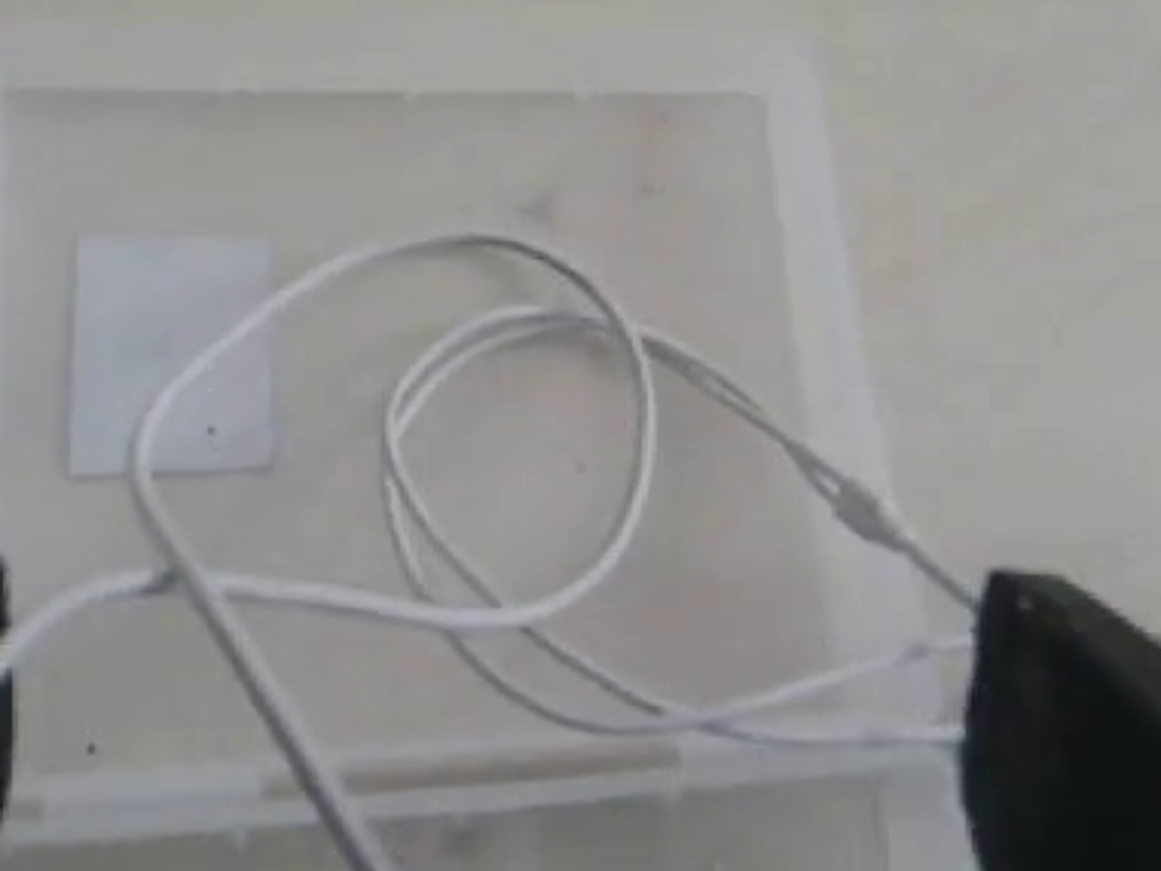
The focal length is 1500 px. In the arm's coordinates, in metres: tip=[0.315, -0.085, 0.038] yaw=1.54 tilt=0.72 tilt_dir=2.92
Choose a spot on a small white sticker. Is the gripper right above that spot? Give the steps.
Small white sticker: at (169, 356)
Spot straight below the gripper: (416, 718)
Offset right in the image ~ -0.032 m
Offset up in the image ~ 0.044 m
Image right, in the arm's axes = (cos(yaw), sin(yaw)) = (cos(1.54), sin(1.54)) = (0.031, 1.000)
Image up, in the arm's axes = (-sin(yaw), cos(yaw)) = (-1.000, 0.031)
Move = offset right * image right + offset up * image up = -0.032 * (0.031, 1.000) + 0.044 * (-1.000, 0.031) = (-0.045, -0.031) m
Target = tip + move = (0.315, -0.085) + (-0.045, -0.031) = (0.270, -0.116) m
Distance to move = sqrt((-0.045)**2 + (-0.031)**2) = 0.055 m
Lined up (within 0.02 m)? 0.055 >= 0.02, so no
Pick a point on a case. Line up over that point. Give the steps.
Case: at (444, 126)
Spot straight below the gripper: (416, 718)
Offset right in the image ~ 0.003 m
Offset up in the image ~ 0.080 m
Image right, in the arm's axes = (cos(yaw), sin(yaw)) = (cos(1.54), sin(1.54)) = (0.031, 1.000)
Image up, in the arm's axes = (-sin(yaw), cos(yaw)) = (-1.000, 0.031)
Move = offset right * image right + offset up * image up = 0.003 * (0.031, 1.000) + 0.080 * (-1.000, 0.031) = (-0.080, 0.005) m
Target = tip + move = (0.315, -0.085) + (-0.080, 0.005) = (0.235, -0.080) m
Distance to move = sqrt((-0.080)**2 + 0.005**2) = 0.080 m
Lined up already (within 0.02 m)? 0.080 >= 0.02, so no
